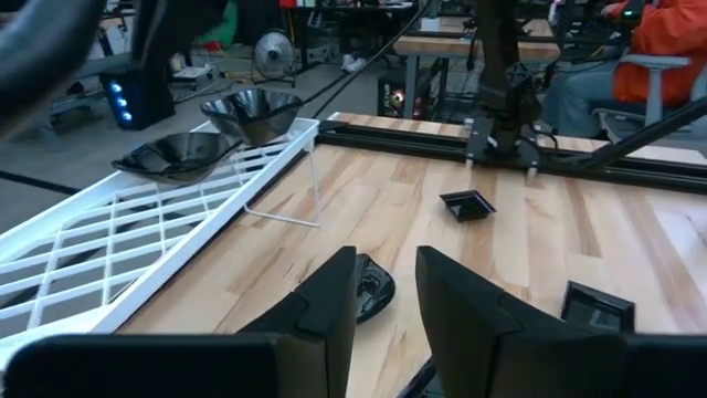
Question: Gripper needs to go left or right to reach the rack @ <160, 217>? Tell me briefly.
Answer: Measured against the claw, the rack @ <160, 217> lies left.

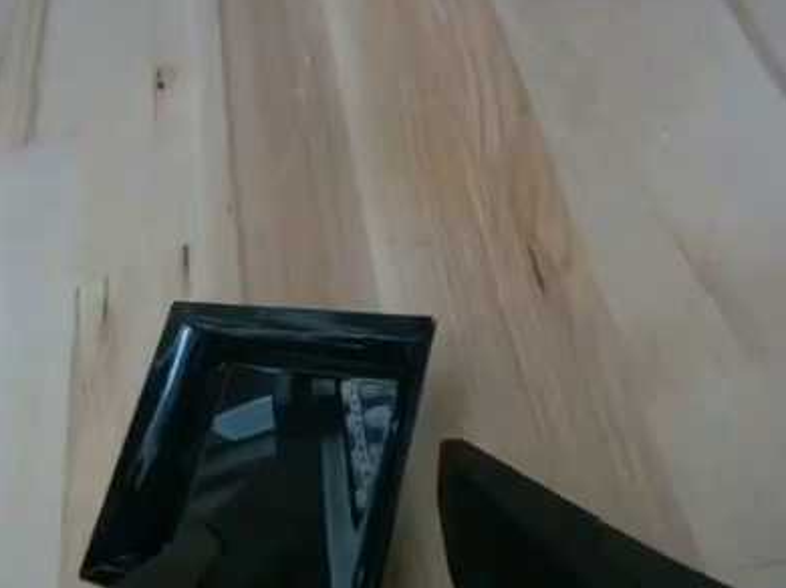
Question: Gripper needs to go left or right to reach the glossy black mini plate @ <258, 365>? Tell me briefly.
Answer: Measured against the claw, the glossy black mini plate @ <258, 365> lies left.

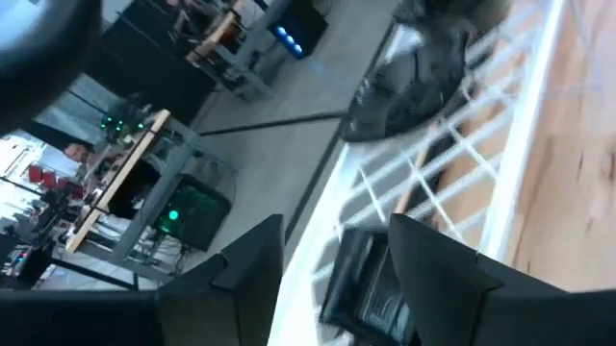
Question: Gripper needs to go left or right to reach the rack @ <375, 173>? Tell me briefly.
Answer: Measured against the claw, the rack @ <375, 173> lies right.

